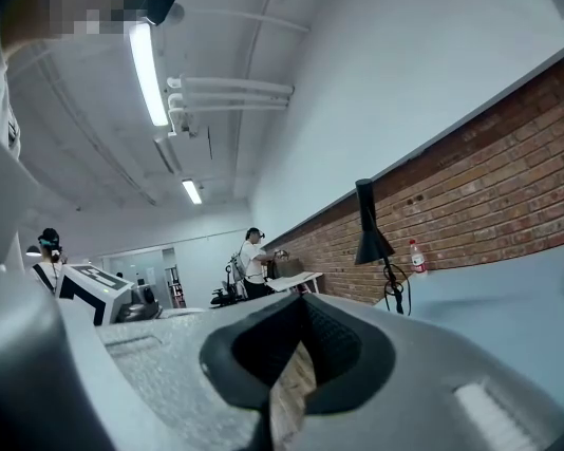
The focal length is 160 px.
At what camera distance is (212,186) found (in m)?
4.04

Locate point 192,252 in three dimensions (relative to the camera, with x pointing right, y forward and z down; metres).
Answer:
(-2.595, 4.372, 0.812)

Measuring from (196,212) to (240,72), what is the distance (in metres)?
4.04

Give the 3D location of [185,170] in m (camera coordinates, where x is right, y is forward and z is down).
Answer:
(-1.607, 2.361, -0.879)

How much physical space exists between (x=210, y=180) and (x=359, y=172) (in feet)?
11.42

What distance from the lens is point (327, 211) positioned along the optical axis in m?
1.57

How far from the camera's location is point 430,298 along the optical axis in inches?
19.28

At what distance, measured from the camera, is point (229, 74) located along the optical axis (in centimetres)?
143.5

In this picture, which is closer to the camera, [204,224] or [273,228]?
[273,228]

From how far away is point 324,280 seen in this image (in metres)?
1.91

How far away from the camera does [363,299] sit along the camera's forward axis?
1.33 metres

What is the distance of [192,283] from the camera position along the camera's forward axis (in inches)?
165.94

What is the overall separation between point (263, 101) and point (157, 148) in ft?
4.96

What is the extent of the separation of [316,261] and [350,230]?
0.81 metres

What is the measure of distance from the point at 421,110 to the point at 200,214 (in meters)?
5.17

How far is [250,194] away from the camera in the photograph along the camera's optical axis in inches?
170.89

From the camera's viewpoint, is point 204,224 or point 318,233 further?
point 204,224

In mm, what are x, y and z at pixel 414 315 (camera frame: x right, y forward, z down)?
(498, 454, 358)

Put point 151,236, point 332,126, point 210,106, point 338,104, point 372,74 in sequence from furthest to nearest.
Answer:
point 151,236 > point 210,106 > point 332,126 > point 338,104 > point 372,74

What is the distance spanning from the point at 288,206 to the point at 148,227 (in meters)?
4.54

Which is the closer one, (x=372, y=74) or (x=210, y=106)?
(x=372, y=74)

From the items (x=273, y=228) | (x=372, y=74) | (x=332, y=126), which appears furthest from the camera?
(x=273, y=228)

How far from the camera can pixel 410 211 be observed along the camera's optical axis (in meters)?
0.79
